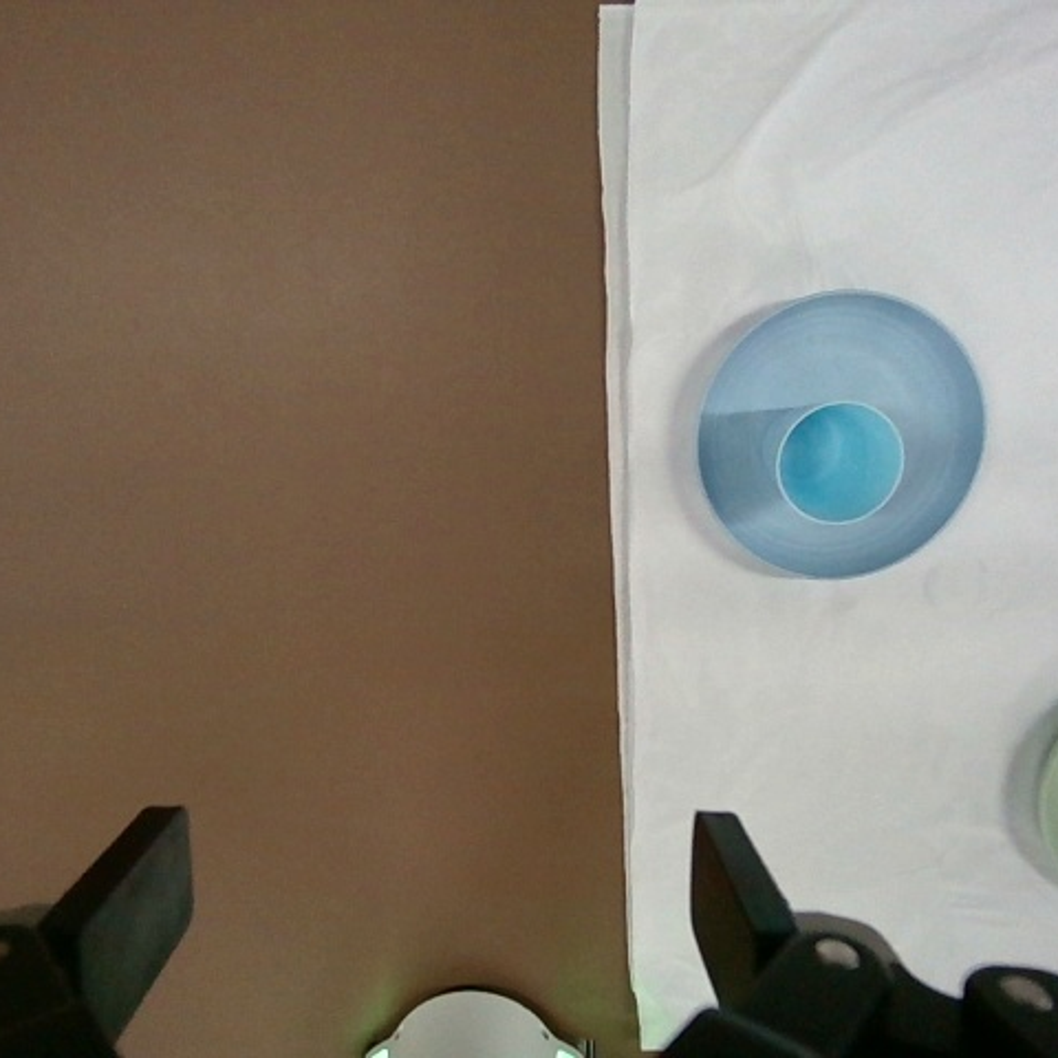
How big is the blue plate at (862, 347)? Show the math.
Real size ≈ 19.6 cm
Edges: (736, 538), (944, 331)
Size in pixels = √((944 - 736)² + (538 - 331)²) = 293 px
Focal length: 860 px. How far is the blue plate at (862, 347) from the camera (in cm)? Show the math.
Distance = focal length · real size / size in pixels = 860 · 19.6 / 293 = 57.5 cm
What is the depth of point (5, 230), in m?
0.59
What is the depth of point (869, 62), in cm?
55.0
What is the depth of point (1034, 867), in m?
0.66
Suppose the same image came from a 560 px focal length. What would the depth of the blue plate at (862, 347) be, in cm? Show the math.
Distance = focal length · real size / size in pixels = 560 · 19.6 / 293 = 37.5 cm
